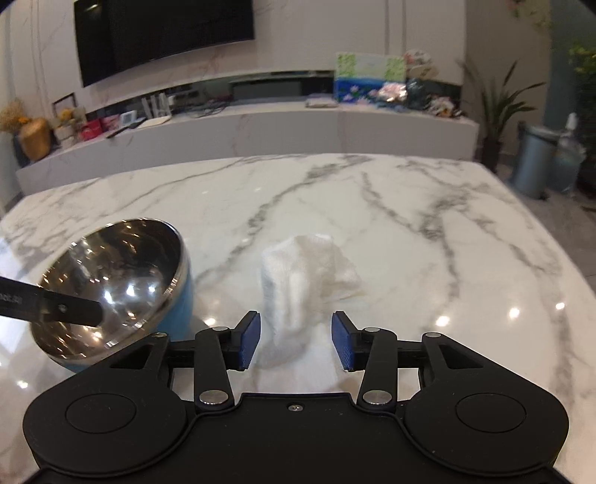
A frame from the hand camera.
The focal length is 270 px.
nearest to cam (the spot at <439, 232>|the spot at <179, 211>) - the spot at <439, 232>
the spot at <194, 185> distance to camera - 40 cm
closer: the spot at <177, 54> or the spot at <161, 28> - the spot at <161, 28>
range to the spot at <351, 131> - 128 cm
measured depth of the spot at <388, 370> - 7 cm
